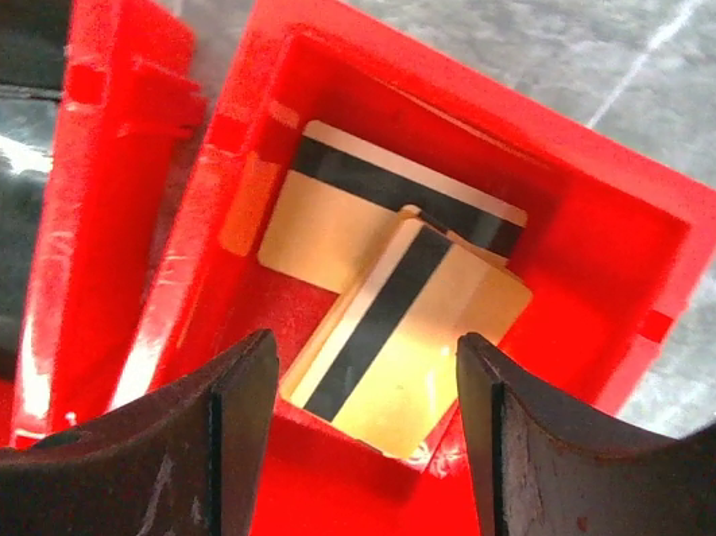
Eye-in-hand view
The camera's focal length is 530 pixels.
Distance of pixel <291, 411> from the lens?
8.4 in

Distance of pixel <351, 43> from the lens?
4.5 in

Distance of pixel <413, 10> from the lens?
7.2 in

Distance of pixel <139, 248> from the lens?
7.0 in

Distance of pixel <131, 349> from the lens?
5.2 in

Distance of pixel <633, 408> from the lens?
8.5 in

